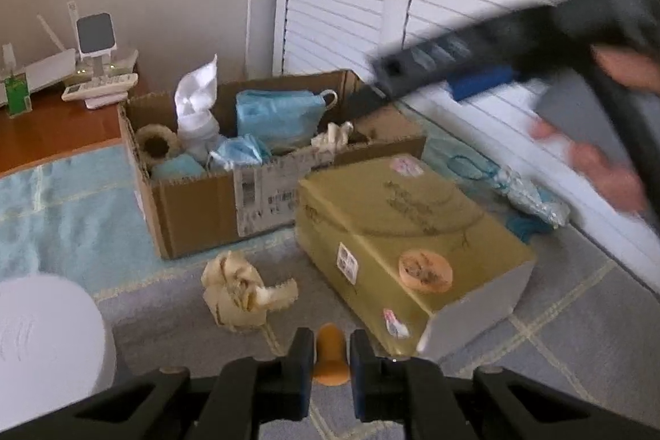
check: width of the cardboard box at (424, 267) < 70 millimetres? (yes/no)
no
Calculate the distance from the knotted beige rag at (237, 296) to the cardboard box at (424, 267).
Estimated: 105 millimetres.
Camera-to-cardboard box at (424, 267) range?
The cardboard box at (424, 267) sits about 221 millimetres away.
